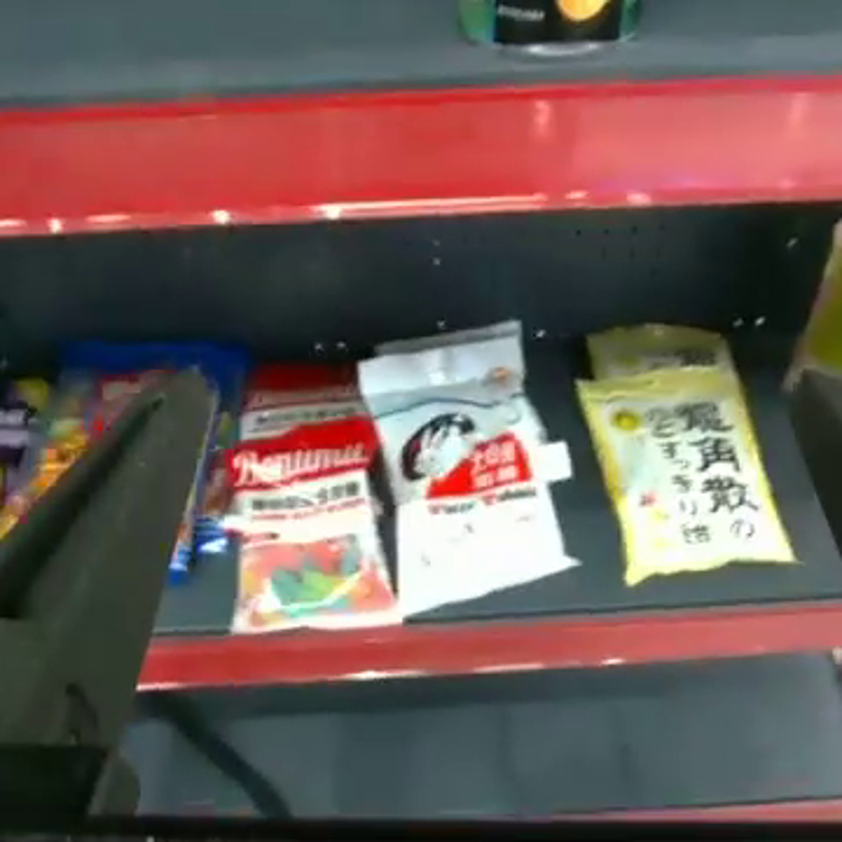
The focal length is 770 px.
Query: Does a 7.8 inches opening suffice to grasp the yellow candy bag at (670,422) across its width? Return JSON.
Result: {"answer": true}
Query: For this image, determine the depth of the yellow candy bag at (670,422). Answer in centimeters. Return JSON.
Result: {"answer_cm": 65.4}
